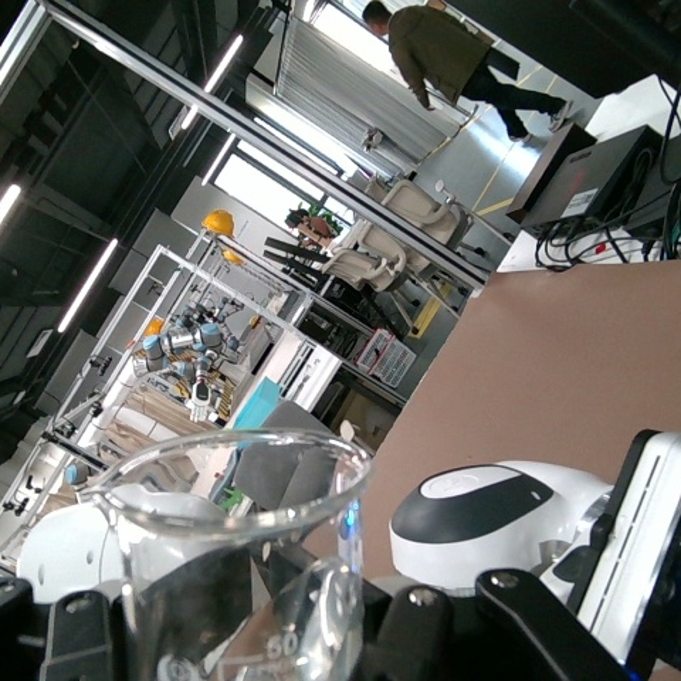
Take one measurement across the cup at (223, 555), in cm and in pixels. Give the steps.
True span ≈ 4.5 cm
Endpoints: (122, 555), (361, 555)
Apparent span = 361 - 122 = 239 px
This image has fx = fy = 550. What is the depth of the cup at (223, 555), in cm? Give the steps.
Depth = focal length * true span / apparent span = 550 * 4.5 / 239 = 10.4 cm
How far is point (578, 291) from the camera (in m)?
0.91
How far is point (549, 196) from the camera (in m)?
1.12
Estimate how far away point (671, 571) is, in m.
0.21
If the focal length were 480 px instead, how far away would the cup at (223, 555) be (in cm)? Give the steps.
Depth = focal length * true span / apparent span = 480 * 4.5 / 239 = 9.0 cm
